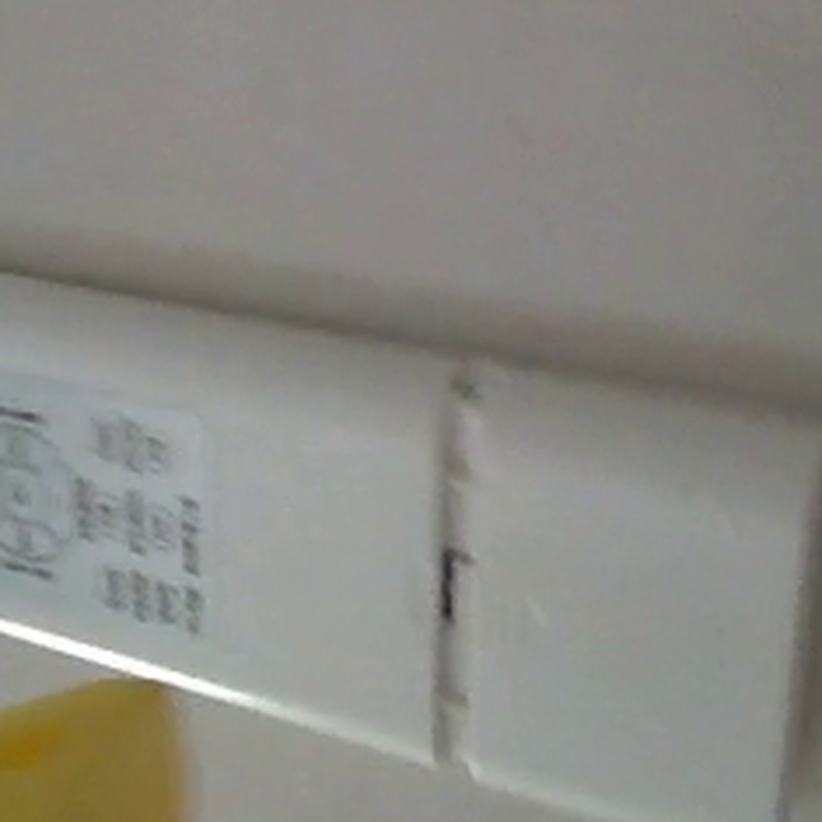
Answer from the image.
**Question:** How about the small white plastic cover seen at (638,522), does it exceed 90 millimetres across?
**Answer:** Nope.

